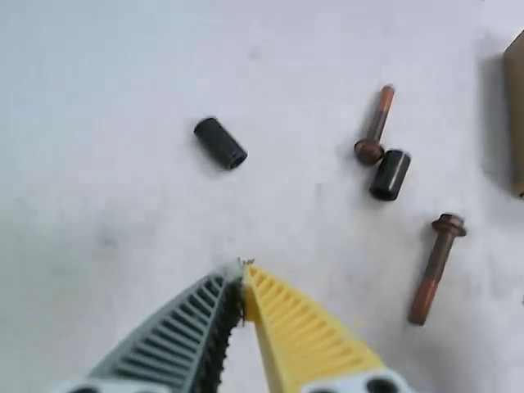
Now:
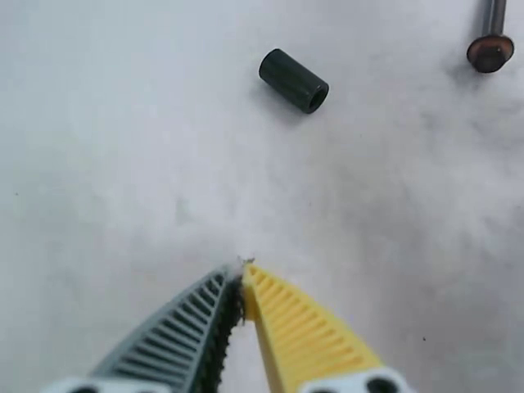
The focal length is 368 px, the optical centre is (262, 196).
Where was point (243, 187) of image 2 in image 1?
[165, 225]
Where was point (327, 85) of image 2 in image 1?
[245, 153]
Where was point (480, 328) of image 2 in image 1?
hidden
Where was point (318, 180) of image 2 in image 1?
[227, 228]
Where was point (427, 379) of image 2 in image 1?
out of view
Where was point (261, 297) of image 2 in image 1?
moved
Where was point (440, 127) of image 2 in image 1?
[325, 200]
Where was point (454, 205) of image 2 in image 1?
[324, 263]
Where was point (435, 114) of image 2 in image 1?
[324, 190]
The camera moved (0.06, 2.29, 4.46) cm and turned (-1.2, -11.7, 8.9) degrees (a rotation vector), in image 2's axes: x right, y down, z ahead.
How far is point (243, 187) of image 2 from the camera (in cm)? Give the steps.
In image 1: (165, 225)
Lens distortion: small
With the camera's turn undone = (165, 225) rotated by (1.2, 11.7, -8.9) degrees = (247, 225)
Shift in y = 225 - 187 = 38 px
Pixels from centre = 225 - 196 = 29 px
Depth = (focal length * move down - pixels from centre * move ahead) / shift = (368 * 2.29 - 29 * 4.46) / 38 = (842.72 - 129.34) / 38 = 713.38 / 38 = 18.8 cm
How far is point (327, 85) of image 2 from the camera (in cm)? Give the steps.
In image 1: (245, 153)
Lens distortion: small
With the camera's turn undone = (245, 153) rotated by (1.2, 11.7, -8.9) degrees = (313, 142)
Shift in y = 142 - 85 = 57 px
Pixels from centre = 142 - 196 = -54 px
Depth = (focal length * move down - pixels from centre * move ahead) / shift = (368 * 2.29 - (-54) * 4.46) / 57 = (842.72 - (-240.84)) / 57 = 1083.56 / 57 = 19.0 cm
